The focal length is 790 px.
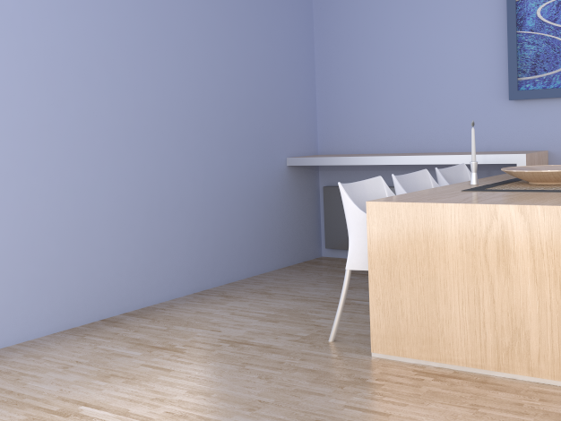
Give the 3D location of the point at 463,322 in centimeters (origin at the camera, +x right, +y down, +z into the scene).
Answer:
(78, 47, 344)

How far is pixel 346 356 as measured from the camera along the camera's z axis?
12.2ft

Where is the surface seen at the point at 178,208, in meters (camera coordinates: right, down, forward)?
(-0.66, -0.01, 5.13)

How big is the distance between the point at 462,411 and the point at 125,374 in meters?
1.46

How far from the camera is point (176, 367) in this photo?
3.63 m

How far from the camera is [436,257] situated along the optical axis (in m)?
3.48

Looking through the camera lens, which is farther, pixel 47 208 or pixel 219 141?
pixel 219 141

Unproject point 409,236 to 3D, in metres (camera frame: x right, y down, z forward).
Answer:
(0.57, 0.11, 3.54)

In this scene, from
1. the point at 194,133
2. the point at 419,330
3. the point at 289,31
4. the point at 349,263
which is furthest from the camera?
the point at 289,31

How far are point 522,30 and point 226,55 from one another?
2.01 meters

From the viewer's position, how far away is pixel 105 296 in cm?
463

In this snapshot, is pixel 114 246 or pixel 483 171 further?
pixel 483 171

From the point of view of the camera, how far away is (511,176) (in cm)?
483

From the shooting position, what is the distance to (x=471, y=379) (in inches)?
132

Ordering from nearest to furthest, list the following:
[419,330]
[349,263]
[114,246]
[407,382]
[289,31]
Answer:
[407,382], [419,330], [349,263], [114,246], [289,31]

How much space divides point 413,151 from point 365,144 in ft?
1.35

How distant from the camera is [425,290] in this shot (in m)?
3.53

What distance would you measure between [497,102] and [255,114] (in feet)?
5.61

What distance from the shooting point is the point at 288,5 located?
6098 mm

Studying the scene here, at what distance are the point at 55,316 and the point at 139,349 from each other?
664 millimetres

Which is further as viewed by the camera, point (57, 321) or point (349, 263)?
point (57, 321)

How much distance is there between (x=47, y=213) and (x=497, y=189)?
92.7 inches

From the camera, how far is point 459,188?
4.14 m
